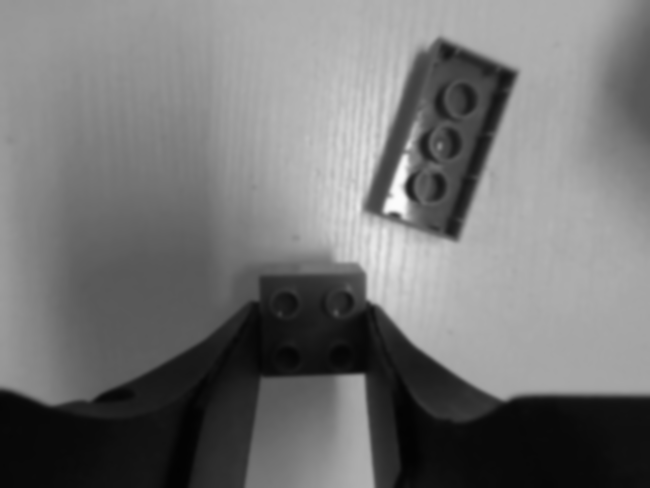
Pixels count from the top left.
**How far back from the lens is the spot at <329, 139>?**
16.8 cm.

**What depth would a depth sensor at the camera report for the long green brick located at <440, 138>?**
16.6 cm.

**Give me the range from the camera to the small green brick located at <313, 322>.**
13.4 cm.

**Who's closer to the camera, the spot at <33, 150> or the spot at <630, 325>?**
The spot at <33, 150>.

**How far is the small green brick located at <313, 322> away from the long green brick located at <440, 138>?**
8.3 cm.

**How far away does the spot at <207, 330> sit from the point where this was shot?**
17.0 cm.

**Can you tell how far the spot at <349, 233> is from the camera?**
17.2 cm.

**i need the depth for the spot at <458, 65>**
16.4 cm.

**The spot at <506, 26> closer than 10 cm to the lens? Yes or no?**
No.

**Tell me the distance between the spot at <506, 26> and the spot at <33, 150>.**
17.6 cm.

